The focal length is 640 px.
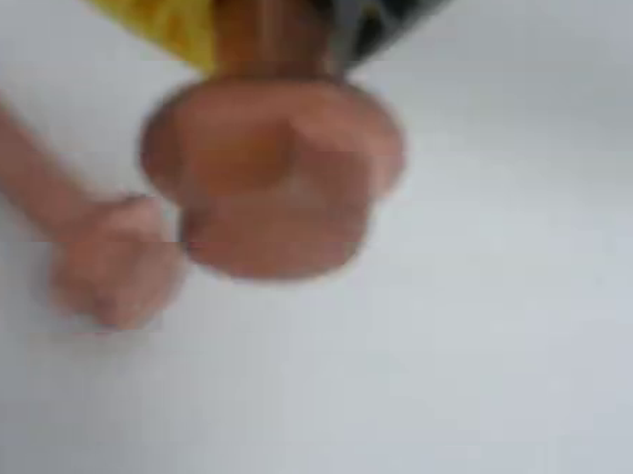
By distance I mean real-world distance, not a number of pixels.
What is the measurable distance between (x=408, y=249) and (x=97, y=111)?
10.2cm

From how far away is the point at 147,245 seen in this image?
0.575 feet

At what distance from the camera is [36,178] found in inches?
6.75

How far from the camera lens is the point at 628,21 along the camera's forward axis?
0.194 metres

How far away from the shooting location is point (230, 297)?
20.1 cm

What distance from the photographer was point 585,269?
214mm

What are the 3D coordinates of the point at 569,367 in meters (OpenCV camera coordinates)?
(0.084, 0.043, 0.223)

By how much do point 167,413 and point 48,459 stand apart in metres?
0.040

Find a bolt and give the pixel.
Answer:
(272, 176)

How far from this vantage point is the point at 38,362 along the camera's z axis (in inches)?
7.77

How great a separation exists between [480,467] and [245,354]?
90 mm

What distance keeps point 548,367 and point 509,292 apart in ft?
0.101

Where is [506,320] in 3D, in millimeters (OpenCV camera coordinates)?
(61, 27, 215)

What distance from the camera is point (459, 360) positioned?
0.710ft

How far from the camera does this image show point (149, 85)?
0.180 metres
